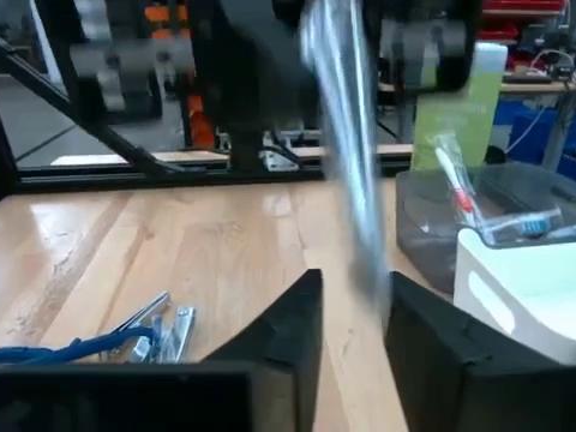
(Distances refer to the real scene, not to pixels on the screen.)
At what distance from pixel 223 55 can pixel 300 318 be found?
0.107 meters

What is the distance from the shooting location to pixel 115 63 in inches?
6.33

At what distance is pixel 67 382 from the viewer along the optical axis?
0.036m

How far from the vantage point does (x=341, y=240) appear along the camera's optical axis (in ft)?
1.539

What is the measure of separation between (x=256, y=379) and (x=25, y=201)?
0.667m

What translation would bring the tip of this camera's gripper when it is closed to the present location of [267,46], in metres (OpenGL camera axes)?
(-0.024, 0.072, -0.014)

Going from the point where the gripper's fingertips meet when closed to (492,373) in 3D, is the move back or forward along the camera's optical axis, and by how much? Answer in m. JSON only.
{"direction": "back", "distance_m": 0.057}

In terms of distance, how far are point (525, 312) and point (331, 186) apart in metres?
0.409

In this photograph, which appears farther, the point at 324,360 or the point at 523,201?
the point at 523,201

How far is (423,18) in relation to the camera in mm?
176

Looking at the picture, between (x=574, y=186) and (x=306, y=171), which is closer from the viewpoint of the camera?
(x=574, y=186)

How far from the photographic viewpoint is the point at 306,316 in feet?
0.247

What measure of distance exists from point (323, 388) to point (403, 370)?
0.217 metres

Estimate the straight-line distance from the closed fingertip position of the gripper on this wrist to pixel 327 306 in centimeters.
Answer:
26.2

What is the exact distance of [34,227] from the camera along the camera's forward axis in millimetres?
510

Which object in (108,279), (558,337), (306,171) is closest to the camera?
(558,337)

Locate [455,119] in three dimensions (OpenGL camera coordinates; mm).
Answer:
(228, 132, -517)

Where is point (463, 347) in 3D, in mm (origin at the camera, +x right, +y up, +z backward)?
(29, -22, -62)

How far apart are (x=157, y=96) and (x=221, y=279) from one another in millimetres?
258

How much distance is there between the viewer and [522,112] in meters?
3.040

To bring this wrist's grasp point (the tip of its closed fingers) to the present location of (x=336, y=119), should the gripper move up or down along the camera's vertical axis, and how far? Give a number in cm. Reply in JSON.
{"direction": "up", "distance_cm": 4.3}

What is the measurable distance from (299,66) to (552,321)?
0.349m

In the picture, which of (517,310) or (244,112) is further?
(517,310)

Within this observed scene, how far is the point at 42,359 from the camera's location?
0.292m

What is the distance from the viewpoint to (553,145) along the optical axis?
2586 mm

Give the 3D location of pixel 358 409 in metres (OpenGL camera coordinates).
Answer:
(0.049, -0.133, -0.264)

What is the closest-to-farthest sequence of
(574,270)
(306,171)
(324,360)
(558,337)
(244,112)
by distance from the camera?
(244,112), (558,337), (324,360), (574,270), (306,171)
